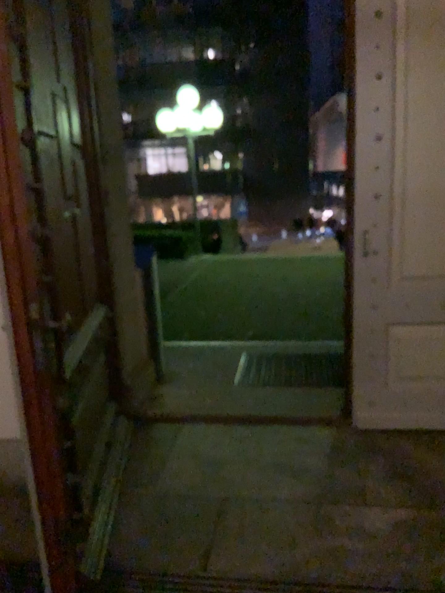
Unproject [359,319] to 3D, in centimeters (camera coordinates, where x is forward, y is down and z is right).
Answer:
(289, 17, 79)

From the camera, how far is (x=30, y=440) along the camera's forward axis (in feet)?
5.59

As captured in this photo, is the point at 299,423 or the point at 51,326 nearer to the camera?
the point at 51,326

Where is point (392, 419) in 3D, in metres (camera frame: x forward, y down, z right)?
(2.97, 0.76, 1.00)

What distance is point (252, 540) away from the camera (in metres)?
2.12

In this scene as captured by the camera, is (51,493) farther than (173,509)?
No

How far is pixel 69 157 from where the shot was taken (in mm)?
2051

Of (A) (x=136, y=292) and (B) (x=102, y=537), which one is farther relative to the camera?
(A) (x=136, y=292)

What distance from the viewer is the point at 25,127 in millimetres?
1654

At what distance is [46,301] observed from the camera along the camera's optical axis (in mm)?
1729

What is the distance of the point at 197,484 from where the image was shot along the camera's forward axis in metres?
2.54

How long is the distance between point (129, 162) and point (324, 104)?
1415 millimetres

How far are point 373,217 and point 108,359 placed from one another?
71.6 inches

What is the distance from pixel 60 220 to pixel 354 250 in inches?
64.7

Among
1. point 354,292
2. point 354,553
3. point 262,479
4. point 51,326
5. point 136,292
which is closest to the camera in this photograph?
point 51,326

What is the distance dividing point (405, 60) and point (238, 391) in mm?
2310

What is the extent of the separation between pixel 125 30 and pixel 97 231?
1.43m

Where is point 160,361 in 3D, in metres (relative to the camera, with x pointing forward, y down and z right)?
(4.34, 0.62, -0.53)

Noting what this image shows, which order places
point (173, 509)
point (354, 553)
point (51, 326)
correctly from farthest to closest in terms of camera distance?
1. point (173, 509)
2. point (354, 553)
3. point (51, 326)

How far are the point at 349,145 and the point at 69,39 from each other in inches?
60.2

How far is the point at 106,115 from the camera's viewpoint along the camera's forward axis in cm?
311

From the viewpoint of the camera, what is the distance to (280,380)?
3744mm

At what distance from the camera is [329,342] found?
14.8 feet
